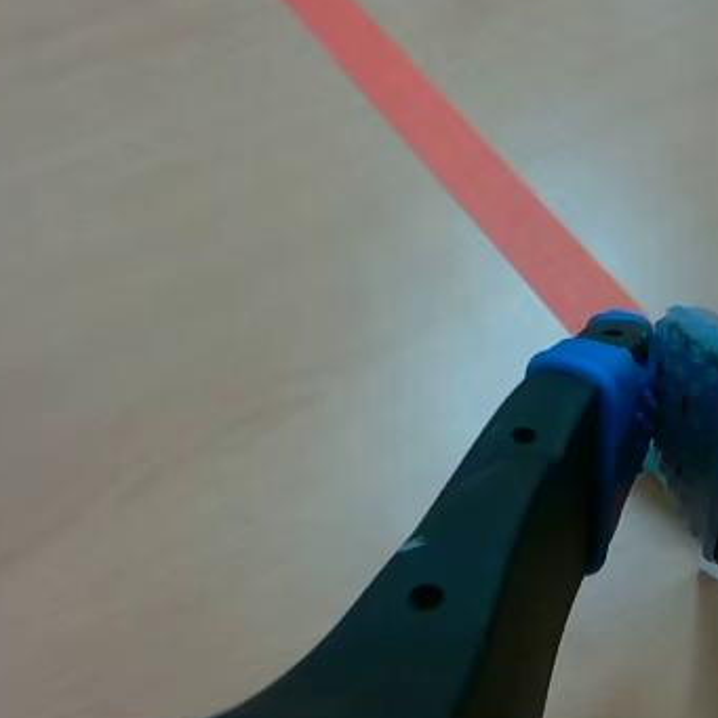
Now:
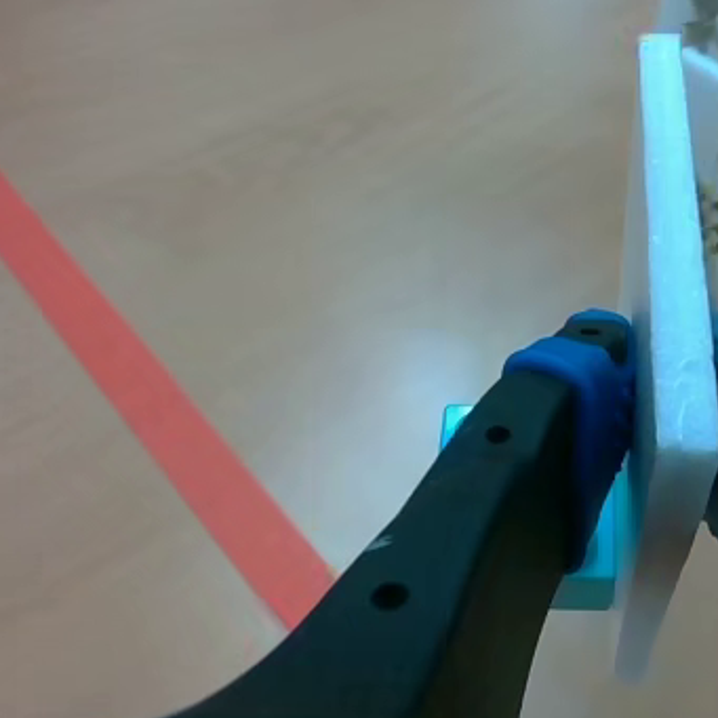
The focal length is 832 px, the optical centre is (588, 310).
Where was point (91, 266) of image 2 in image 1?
[366, 13]
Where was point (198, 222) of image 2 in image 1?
out of view
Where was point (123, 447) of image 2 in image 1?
[428, 212]
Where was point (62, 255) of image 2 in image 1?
out of view
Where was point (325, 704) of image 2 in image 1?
on the gripper
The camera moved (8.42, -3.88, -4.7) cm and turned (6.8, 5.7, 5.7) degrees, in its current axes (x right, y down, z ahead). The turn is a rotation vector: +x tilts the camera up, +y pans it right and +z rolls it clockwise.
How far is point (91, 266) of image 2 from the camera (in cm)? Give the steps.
Same point in image 1: (366, 13)
Lens distortion: small
Without the rotation = (366, 13) rotated by (-6.8, -5.7, -5.7) degrees = (260, 140)
Parallax in x = 260 - 91 = 169 px
Pixels from centre = 260 - 588 = -328 px
Depth = (focal length * move right - pixels from centre * move ahead) / parallax = (832 * 8.42 - (-328) * (-4.7)) / 169 = (7005.44 - 1541.6) / 169 = 5463.84 / 169 = 32.3 cm
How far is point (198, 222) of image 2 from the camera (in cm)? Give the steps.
Same point in image 1: out of view, so can't triangulate
Estimated depth ~ 33.6 cm
